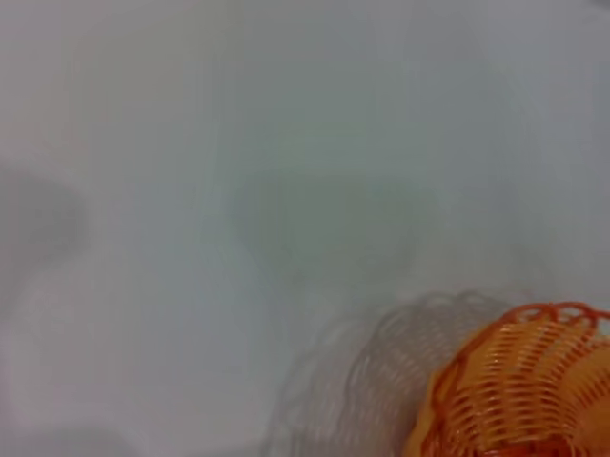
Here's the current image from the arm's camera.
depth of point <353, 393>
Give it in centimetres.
I'd say 24.4 centimetres.
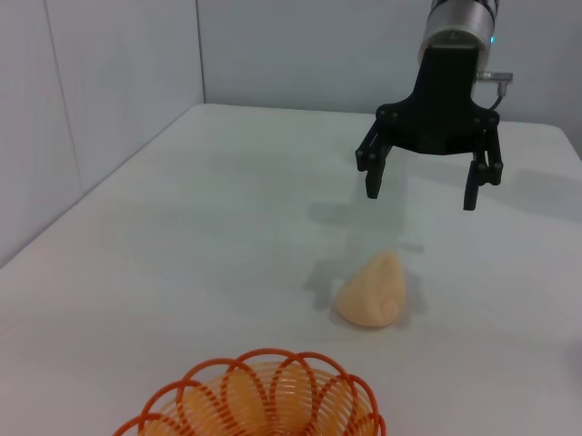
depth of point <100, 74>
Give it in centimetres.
I'd say 61.1 centimetres.
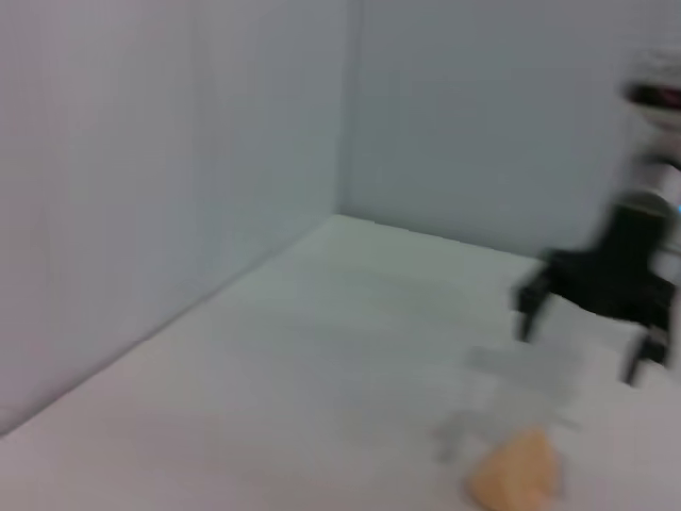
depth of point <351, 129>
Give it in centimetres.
I'd say 92.9 centimetres.
